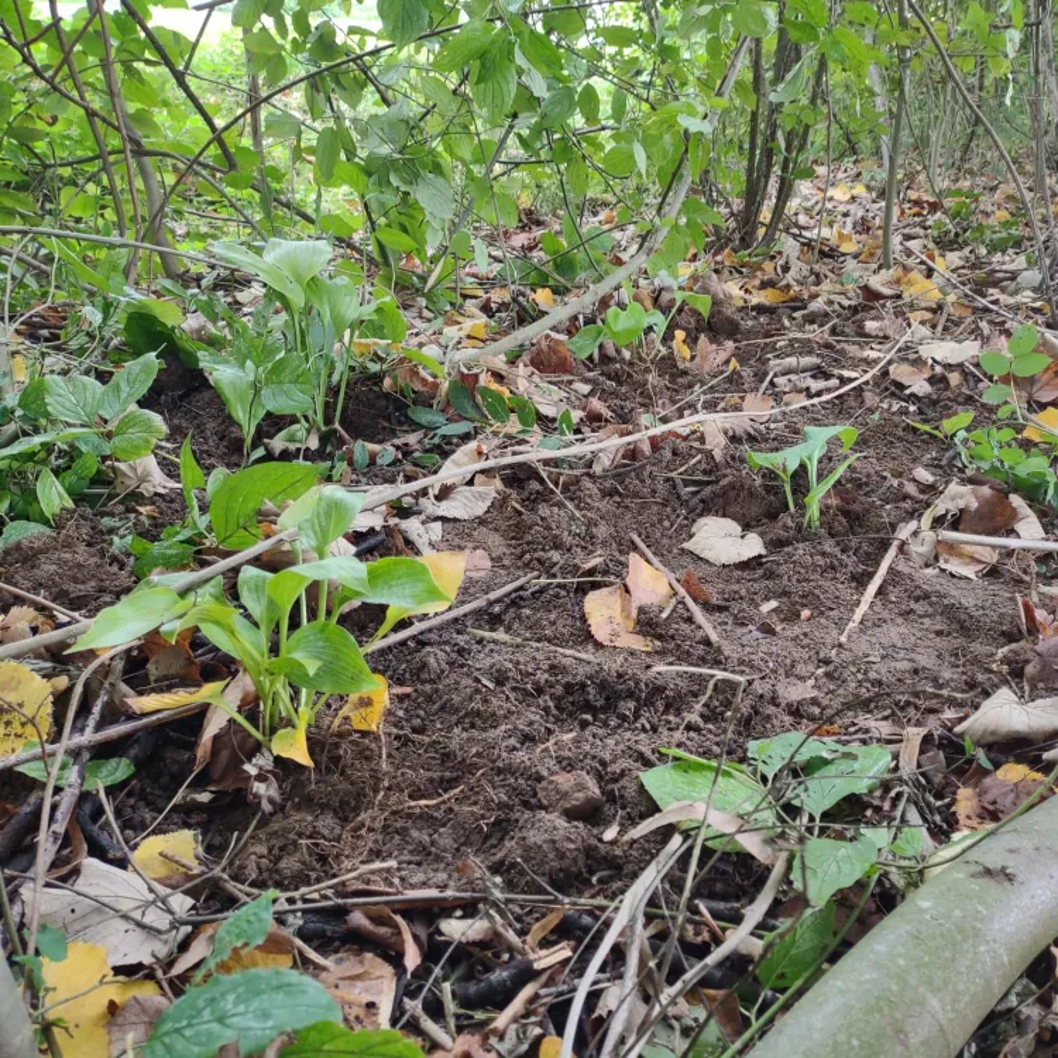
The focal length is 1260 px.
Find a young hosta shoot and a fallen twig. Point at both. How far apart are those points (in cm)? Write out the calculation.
Young hosta shoot: at (288, 608), depth ≈ 93.7 cm
Fallen twig: at (680, 593), depth ≈ 119.4 cm
Offset in the image plane ≈ 32.2 cm
Depth offset = 119.4 - 93.7 = 25.7 cm
Straight-line distance = sqrt(offset in the image plane^2 + depth offset^2) = sqrt(32.2^2 + 25.7^2) = 41.2 cm
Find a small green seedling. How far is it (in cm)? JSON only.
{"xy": [810, 466], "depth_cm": 128.8}
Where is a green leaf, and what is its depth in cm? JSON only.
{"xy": [131, 618], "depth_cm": 88.7}
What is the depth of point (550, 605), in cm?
118.6
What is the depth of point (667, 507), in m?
1.374
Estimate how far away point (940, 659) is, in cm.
109.3
